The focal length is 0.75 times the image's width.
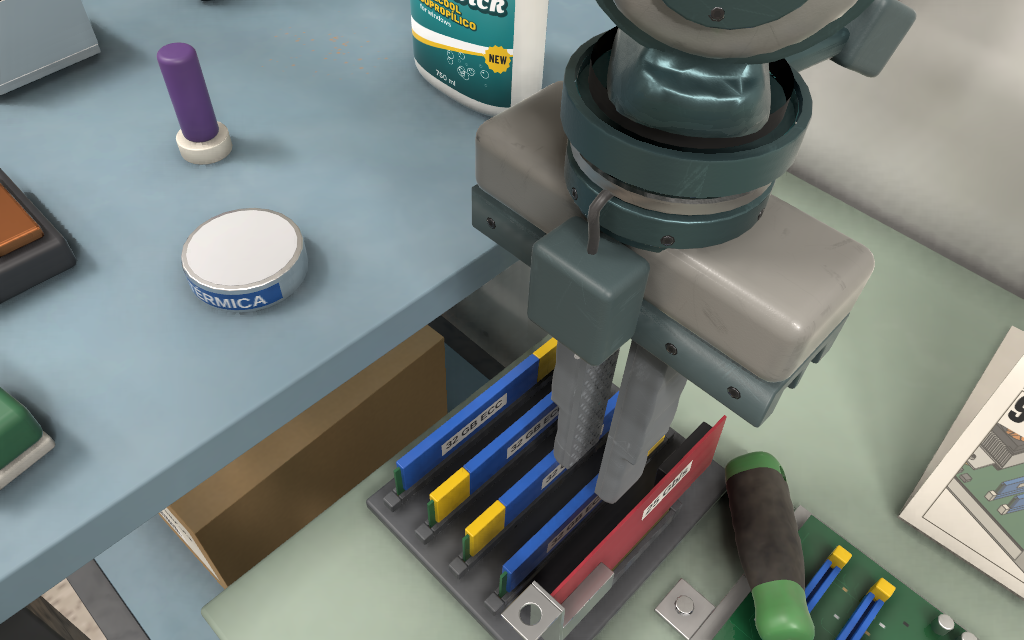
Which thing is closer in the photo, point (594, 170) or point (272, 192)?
point (594, 170)

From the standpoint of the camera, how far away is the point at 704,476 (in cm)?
43.9

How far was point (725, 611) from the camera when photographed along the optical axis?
0.394 metres

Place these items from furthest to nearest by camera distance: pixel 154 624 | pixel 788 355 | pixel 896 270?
pixel 154 624 → pixel 896 270 → pixel 788 355

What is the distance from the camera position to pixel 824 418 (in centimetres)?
47.7

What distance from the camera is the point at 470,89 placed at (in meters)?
0.519

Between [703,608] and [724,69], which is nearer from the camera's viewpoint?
[724,69]

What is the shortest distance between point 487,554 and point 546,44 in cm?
38.8

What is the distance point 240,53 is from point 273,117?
0.087 meters

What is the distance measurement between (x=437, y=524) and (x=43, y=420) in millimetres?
195

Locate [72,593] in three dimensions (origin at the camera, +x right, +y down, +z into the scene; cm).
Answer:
(-67.1, 41.8, 118.1)

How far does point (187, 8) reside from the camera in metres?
0.610

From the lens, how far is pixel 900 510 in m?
0.438

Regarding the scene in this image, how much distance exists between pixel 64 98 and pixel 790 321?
0.518 m

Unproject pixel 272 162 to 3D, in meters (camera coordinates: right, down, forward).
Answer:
(-0.152, -0.100, 0.491)

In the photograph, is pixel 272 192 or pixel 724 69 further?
pixel 272 192

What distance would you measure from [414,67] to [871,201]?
1.208ft

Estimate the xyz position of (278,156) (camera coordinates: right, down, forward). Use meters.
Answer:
(-0.150, -0.105, 0.495)

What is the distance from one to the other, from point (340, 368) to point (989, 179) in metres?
0.456

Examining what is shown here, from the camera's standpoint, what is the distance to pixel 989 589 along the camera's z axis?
410mm

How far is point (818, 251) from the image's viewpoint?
22.6cm

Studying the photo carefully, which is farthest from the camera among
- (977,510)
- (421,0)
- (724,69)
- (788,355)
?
(421,0)

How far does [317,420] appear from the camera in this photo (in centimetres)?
83.6
